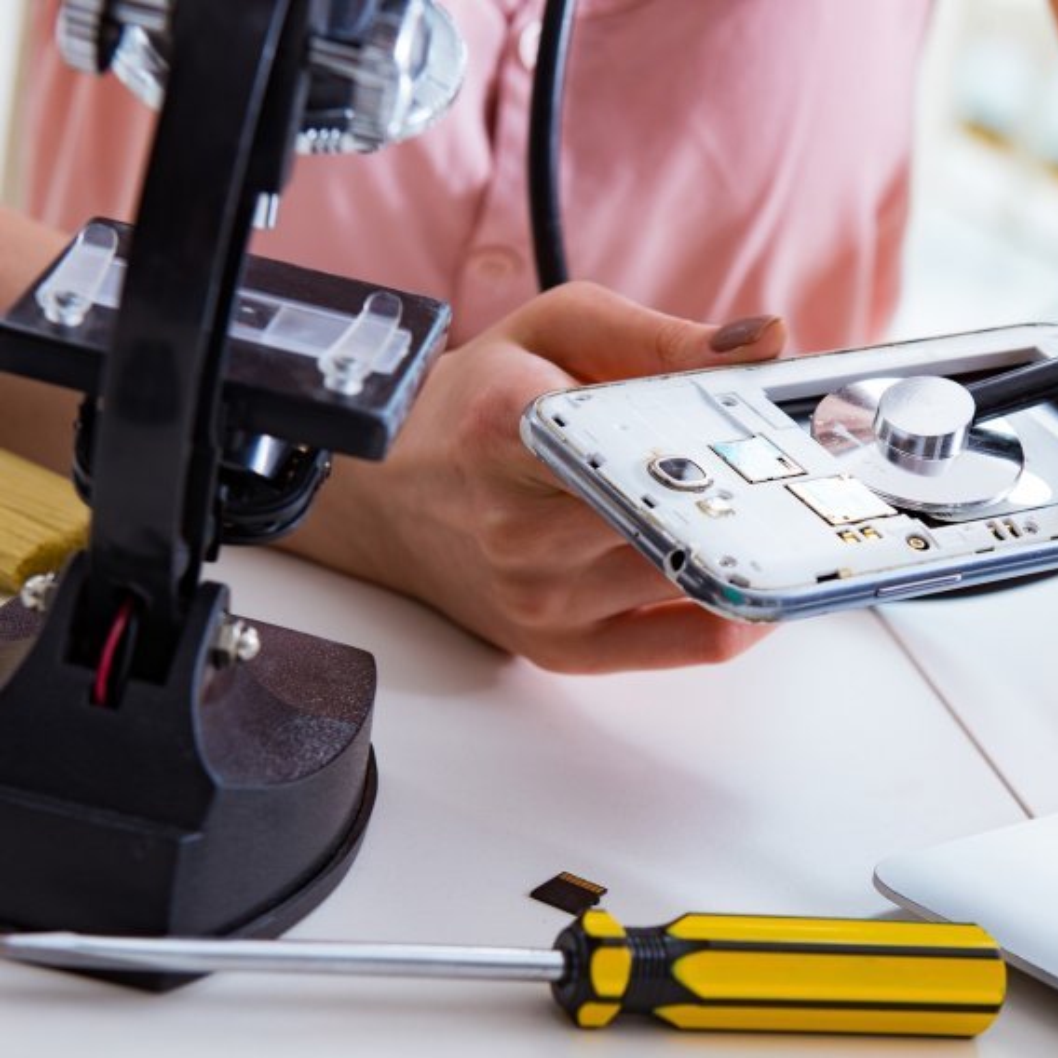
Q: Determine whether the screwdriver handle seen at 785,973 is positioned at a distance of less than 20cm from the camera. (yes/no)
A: No
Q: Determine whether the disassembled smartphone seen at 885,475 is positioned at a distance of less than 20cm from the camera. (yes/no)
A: No
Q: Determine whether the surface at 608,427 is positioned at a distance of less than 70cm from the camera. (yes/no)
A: Yes
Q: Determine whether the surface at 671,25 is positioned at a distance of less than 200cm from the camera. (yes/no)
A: Yes
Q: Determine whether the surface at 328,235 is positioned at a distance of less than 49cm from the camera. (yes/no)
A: No
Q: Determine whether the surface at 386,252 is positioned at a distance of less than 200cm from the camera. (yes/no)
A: Yes
